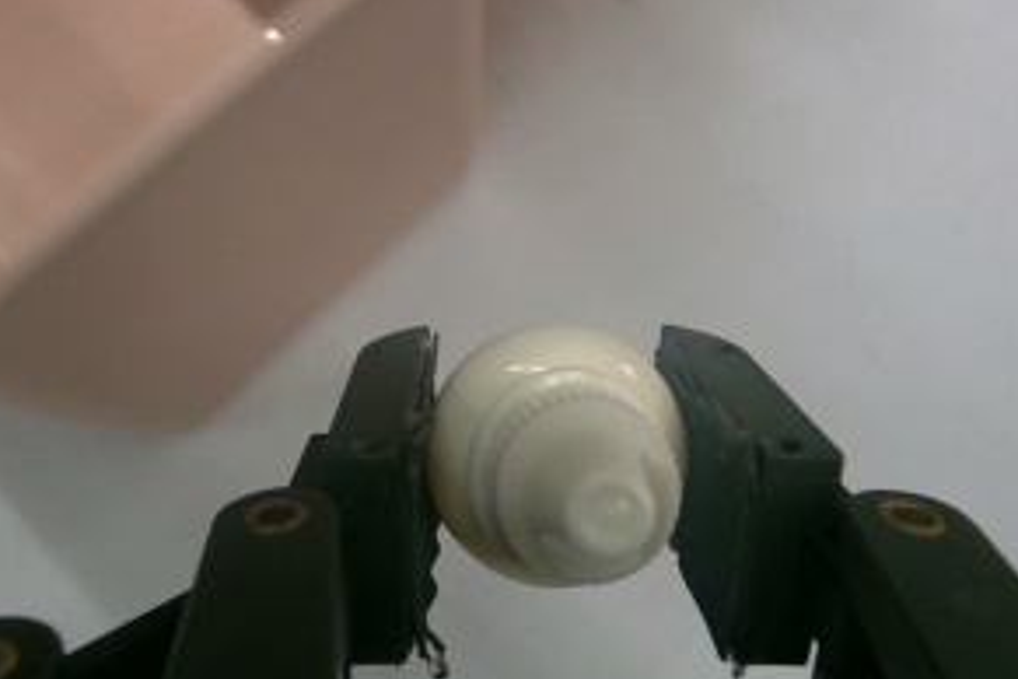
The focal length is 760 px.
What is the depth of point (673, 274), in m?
0.25
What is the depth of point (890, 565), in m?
0.06
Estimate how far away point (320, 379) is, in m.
0.24
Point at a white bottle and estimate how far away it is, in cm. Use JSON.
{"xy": [557, 460], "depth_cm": 7.8}
